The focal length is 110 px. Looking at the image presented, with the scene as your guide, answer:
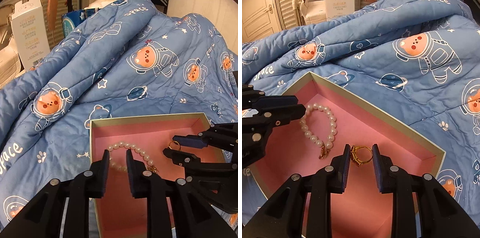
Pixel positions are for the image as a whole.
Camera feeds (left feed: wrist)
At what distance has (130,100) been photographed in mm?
230

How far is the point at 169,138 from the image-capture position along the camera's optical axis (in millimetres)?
184

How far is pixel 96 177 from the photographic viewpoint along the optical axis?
0.241ft

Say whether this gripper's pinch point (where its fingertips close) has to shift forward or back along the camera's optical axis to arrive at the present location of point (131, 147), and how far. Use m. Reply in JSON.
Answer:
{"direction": "forward", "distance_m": 0.039}

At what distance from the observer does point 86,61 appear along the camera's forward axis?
0.551ft

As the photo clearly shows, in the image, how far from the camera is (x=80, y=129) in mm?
178

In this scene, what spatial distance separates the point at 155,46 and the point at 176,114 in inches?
5.69

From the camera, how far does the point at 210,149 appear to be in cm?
15.4

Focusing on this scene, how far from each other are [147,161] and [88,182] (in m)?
0.111

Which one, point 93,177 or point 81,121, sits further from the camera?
point 81,121

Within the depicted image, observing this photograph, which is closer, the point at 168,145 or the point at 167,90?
the point at 168,145

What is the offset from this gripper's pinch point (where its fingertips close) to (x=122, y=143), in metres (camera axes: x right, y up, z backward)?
(0.006, 0.002, -0.043)

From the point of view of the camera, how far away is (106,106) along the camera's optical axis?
0.210 metres

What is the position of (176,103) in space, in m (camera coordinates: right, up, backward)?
(0.135, 0.037, -0.239)

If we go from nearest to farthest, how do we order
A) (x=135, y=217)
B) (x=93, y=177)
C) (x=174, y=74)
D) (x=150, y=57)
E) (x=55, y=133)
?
1. (x=93, y=177)
2. (x=135, y=217)
3. (x=55, y=133)
4. (x=150, y=57)
5. (x=174, y=74)

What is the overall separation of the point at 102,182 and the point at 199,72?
0.324 metres

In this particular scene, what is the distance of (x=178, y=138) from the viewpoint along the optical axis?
0.157 m

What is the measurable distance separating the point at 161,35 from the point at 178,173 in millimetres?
273

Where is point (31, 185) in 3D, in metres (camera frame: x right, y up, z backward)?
(-0.127, -0.095, -0.104)

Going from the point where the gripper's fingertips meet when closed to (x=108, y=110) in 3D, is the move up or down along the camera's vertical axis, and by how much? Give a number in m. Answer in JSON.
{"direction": "up", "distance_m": 0.055}

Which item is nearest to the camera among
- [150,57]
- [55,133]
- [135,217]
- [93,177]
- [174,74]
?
[93,177]

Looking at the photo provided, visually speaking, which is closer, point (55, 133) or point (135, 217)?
point (135, 217)

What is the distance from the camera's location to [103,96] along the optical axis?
8.62 inches

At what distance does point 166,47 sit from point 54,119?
0.254 meters

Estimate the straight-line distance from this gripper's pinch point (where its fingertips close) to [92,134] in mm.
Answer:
40

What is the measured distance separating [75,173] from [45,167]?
0.050 metres

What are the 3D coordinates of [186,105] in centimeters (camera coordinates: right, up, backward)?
(16.6, 3.5, -23.9)
